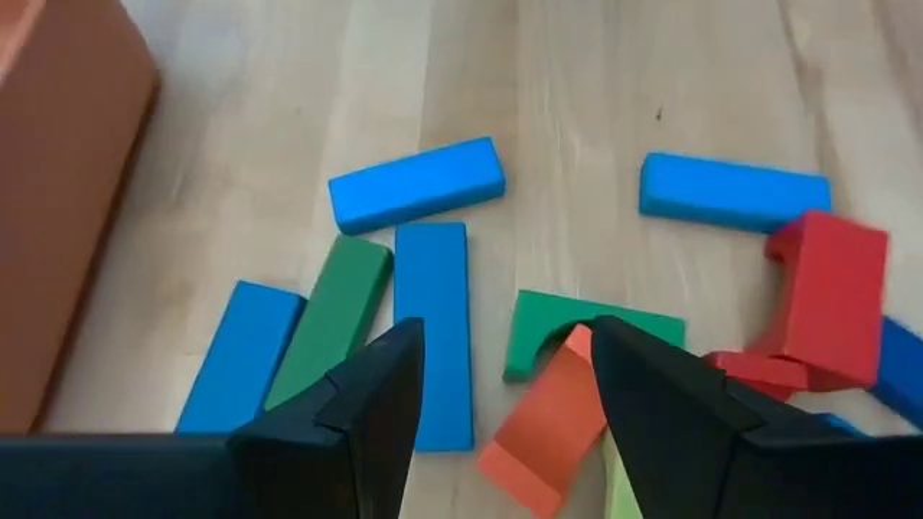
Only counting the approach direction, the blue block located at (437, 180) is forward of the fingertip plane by 111mm.
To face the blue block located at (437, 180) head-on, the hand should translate 23mm left and 19mm up.
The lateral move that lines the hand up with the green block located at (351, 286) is 57mm left.
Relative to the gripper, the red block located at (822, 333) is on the right.
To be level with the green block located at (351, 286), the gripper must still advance 80mm.
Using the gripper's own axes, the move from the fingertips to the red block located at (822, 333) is 115mm right, 23mm down and 48mm forward.
